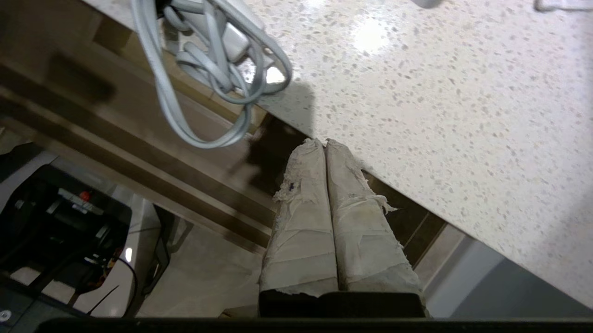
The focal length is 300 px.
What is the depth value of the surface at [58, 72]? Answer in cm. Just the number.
68.5
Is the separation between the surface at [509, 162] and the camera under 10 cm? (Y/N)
N
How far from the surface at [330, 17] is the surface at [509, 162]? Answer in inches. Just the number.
8.1
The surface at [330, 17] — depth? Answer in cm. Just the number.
23.5
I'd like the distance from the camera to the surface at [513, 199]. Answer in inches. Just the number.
10.9
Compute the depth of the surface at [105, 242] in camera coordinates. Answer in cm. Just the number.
80.9
